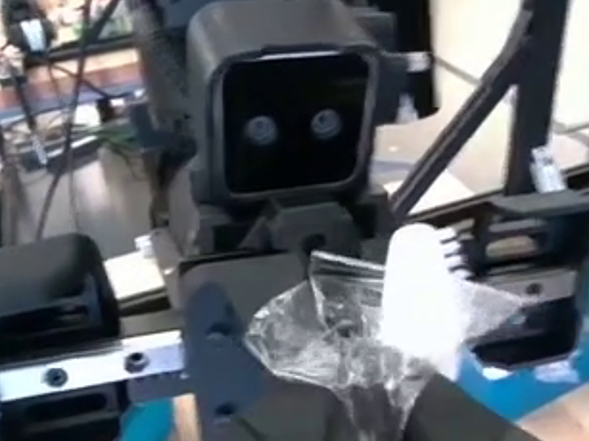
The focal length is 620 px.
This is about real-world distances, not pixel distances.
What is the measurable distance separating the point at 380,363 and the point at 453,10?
4.652 m

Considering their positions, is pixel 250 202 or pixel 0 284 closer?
pixel 0 284

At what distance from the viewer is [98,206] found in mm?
2379

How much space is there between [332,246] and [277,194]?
0.023 m

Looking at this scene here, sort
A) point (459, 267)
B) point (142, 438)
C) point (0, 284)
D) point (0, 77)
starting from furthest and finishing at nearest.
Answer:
point (0, 77), point (142, 438), point (459, 267), point (0, 284)

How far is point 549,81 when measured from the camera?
0.671 meters

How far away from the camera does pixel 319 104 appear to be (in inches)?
6.80

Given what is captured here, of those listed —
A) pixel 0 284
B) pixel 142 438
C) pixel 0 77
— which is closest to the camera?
pixel 0 284

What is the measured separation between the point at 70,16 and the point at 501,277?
1958 mm

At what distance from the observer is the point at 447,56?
3676 mm

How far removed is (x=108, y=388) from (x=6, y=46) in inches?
62.43

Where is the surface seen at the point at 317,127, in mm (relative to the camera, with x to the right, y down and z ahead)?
(6, -26, 178)

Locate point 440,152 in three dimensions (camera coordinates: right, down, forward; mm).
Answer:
(155, -71, 668)

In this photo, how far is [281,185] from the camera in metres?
0.188

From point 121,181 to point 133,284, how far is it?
73.97 inches

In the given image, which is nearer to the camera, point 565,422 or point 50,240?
point 50,240

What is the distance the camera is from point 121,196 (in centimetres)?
242.1

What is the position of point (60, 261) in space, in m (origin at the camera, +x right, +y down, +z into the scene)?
(-0.060, 0.011, 0.160)

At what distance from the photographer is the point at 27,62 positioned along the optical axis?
1.515 m

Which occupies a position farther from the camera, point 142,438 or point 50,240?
point 142,438

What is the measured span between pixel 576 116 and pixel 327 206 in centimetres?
317.7

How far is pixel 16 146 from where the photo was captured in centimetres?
256.8

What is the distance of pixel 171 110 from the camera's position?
0.237 metres
